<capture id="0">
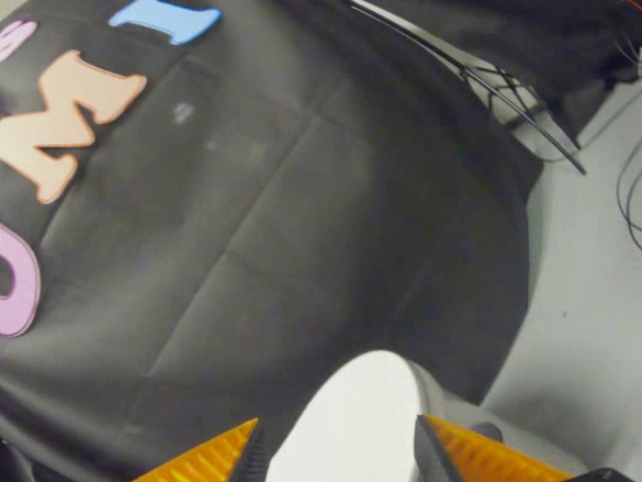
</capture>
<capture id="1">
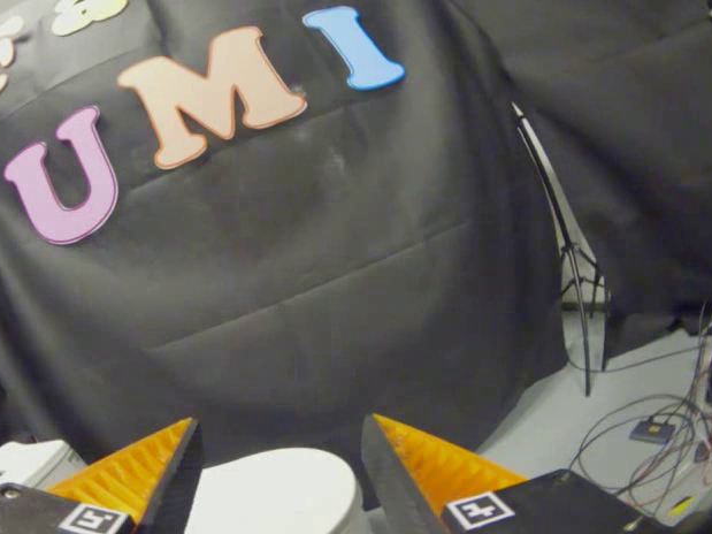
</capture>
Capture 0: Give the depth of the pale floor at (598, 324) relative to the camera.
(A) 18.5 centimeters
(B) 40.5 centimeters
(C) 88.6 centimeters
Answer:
B
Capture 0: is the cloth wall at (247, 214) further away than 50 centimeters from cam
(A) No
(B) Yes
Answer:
B
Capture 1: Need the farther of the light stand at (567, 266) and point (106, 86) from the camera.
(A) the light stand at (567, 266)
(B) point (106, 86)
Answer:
A
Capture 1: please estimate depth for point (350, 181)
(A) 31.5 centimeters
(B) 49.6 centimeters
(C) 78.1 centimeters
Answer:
C
